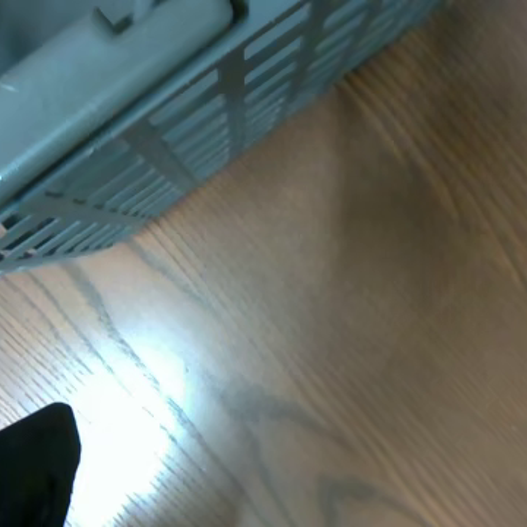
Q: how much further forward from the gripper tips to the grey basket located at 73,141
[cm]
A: 1.2 centimeters
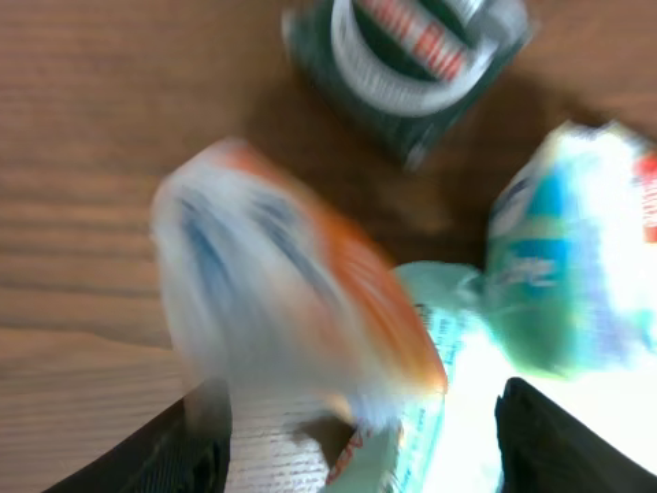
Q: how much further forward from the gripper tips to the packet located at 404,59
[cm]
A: 8.7 centimeters
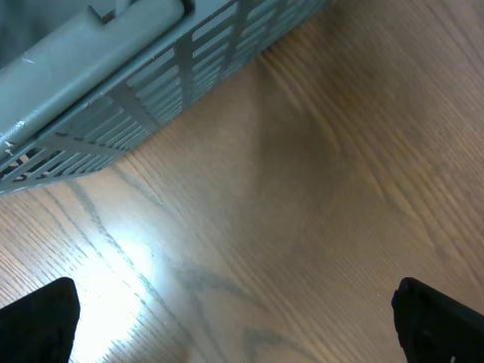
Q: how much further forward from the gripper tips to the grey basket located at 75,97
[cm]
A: 4.2 centimeters
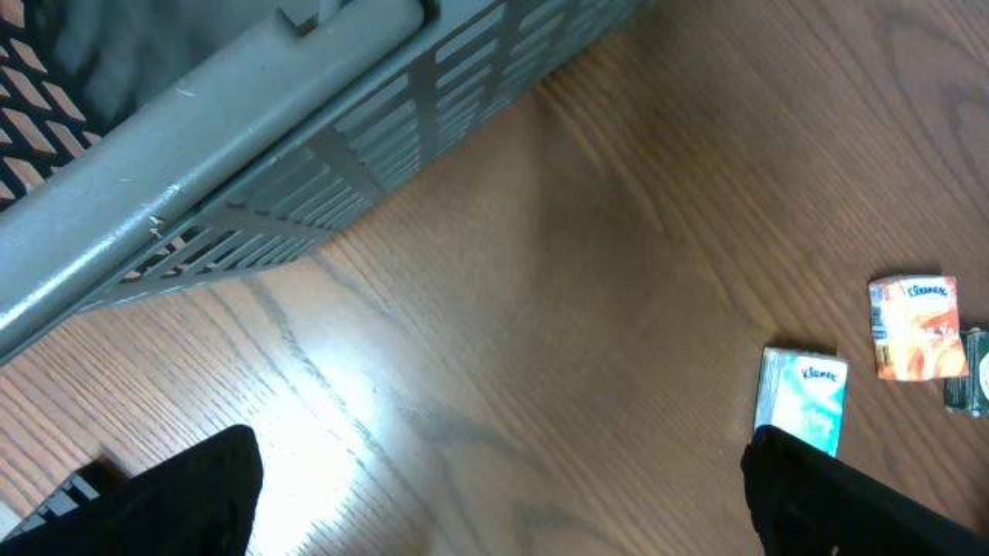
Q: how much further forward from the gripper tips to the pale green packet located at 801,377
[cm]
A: 20.9 centimeters
